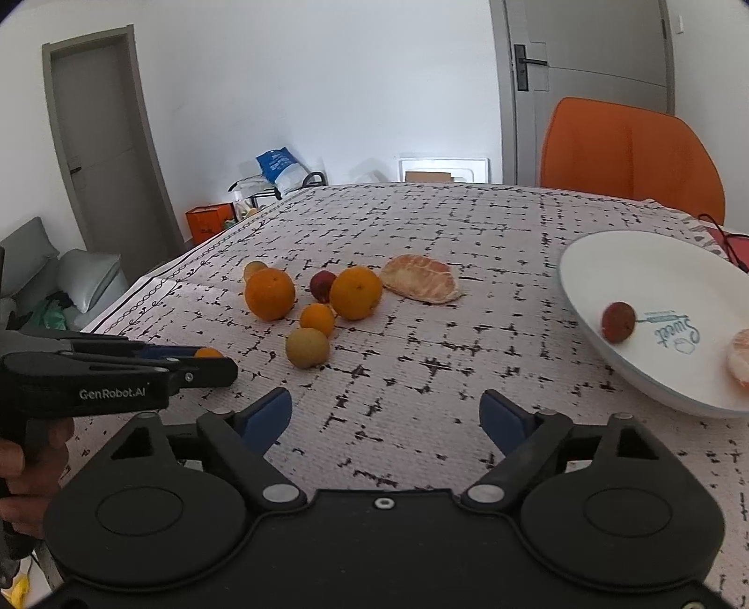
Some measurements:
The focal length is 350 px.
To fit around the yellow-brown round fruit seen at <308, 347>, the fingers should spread 2.8 centimetres.
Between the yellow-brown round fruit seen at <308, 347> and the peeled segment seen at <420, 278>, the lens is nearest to the yellow-brown round fruit.
